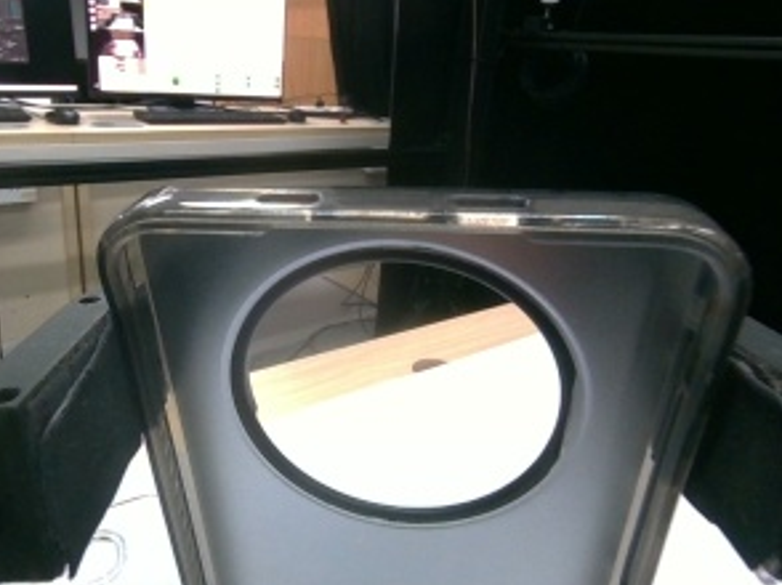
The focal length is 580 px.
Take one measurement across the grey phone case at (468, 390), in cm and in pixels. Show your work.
Real size ≈ 7.5 cm
Edge pixels: (139, 390), (711, 390)
Apparent size = 711 - 139 = 572 px
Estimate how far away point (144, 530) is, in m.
0.34
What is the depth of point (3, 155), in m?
0.99
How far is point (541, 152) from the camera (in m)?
1.58
